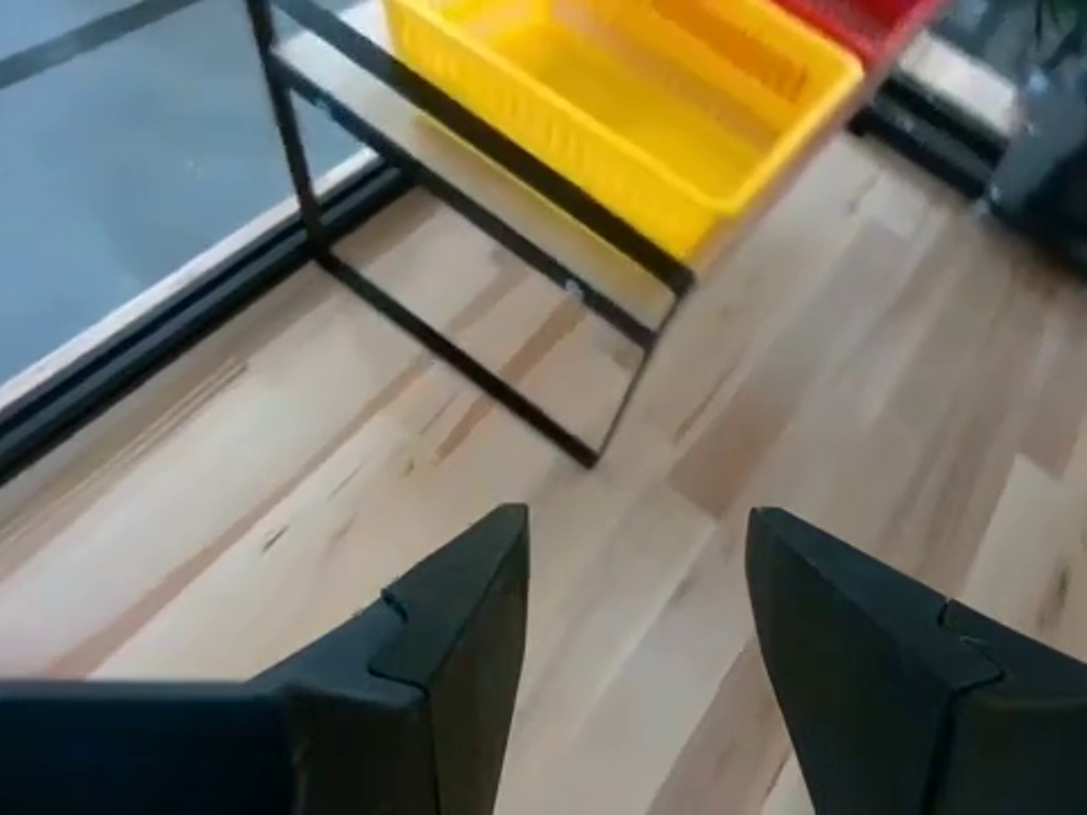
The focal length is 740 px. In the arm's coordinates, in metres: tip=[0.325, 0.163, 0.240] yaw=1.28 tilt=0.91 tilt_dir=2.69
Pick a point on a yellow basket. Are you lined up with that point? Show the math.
Yellow basket: pixel (666, 93)
Where the gripper would land if it went straight down: (495, 748)
Error right in the picture ≈ 0.045 m
Error up in the picture ≈ 0.250 m
Picture right, in the arm's axes = (cos(yaw), sin(yaw)) = (cos(1.28), sin(1.28)) = (0.287, 0.958)
Picture up, in the arm's axes = (-sin(yaw), cos(yaw)) = (-0.958, 0.287)
Move = error right × picture right + error up × picture up = 0.045 × (0.287, 0.958) + 0.250 × (-0.958, 0.287) = (-0.227, 0.115) m
Target = tip + move = (0.325, 0.163) + (-0.227, 0.115) = (0.098, 0.278) m
Length of the move = √((-0.227)² + 0.115²) = 0.254 m
Lined up (within 0.02 m)? 0.254 ≥ 0.02, so no
